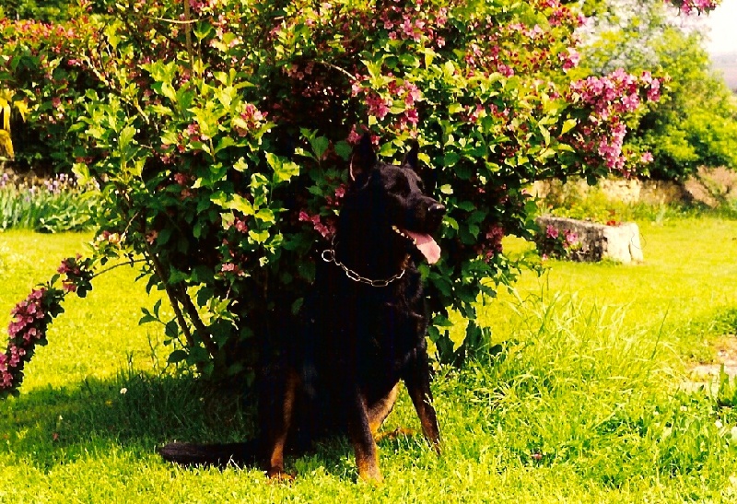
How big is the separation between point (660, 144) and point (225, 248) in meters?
16.8

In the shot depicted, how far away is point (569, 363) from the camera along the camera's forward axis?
16.8ft

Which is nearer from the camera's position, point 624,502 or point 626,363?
point 624,502

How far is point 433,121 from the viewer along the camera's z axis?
4.57 m

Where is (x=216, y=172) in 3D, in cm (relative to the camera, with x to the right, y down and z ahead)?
(-76, -40, 401)

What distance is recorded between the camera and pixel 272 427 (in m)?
4.07

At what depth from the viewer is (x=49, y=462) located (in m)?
4.43

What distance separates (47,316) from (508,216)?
2.82 metres

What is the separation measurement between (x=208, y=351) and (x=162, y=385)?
50 cm

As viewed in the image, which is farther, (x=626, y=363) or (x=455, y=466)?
(x=626, y=363)

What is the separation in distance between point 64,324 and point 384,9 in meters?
5.22

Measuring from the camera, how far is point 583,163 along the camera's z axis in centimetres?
468

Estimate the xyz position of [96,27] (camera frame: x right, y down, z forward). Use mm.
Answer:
(-1607, -1327, 4715)

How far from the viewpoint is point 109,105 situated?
4227 millimetres

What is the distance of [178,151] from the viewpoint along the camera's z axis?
13.8 feet

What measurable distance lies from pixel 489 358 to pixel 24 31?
3.38m

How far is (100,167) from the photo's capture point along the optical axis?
169 inches

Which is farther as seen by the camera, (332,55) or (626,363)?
(626,363)

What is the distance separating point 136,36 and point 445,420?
299 cm

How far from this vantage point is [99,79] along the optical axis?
4.60 metres

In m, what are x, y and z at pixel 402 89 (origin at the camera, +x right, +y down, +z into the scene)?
(0.18, -0.84, 4.16)
